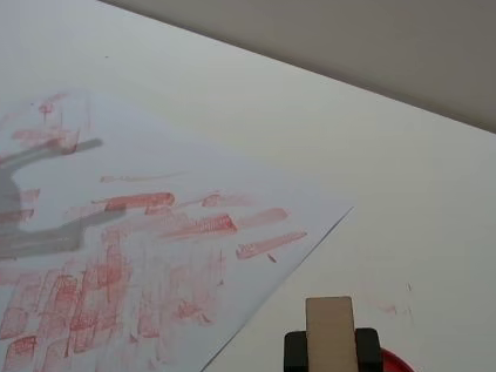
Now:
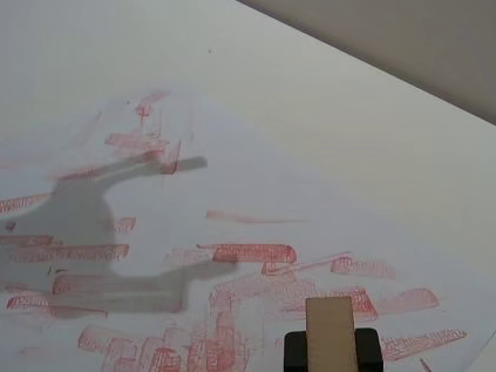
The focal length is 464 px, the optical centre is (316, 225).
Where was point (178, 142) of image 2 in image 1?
[78, 130]
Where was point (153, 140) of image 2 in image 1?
[55, 130]
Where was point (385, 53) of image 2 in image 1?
[257, 38]
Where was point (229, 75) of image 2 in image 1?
[121, 73]
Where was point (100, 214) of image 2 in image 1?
[8, 190]
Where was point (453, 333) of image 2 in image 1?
[298, 236]
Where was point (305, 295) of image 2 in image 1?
[180, 224]
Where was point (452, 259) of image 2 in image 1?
[302, 185]
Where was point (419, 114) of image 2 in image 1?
[286, 83]
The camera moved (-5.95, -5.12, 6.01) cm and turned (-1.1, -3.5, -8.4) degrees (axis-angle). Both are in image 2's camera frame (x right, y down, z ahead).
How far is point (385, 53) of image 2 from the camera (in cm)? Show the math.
In image 1: (257, 38)
Lens distortion: small
Corrected for the turn = (257, 38) rotated by (1.1, 3.5, 8.4) degrees = (314, 24)
Parallax in x = 314 - 385 = -71 px
Pixels from centre = 314 - 316 = -2 px
Depth = (focal length × move right - pixels from centre × move ahead) / parallax = (464 × (-5.95) - (-2) × 6.01) / (-71) = (-2760.8 - (-12.02)) / (-71) = -2748.78 / (-71) = 38.7 cm
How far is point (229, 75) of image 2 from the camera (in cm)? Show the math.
In image 1: (121, 73)
Lens distortion: small
Corrected for the turn = (121, 73) rotated by (1.1, 3.5, 8.4) degrees = (177, 42)
Parallax in x = 177 - 229 = -52 px
Pixels from centre = 177 - 316 = -139 px
Depth = (focal length × move right - pixels from centre × move ahead) / parallax = (464 × (-5.95) - (-139) × 6.01) / (-52) = (-2760.8 - (-835.39)) / (-52) = -1925.41 / (-52) = 37.0 cm
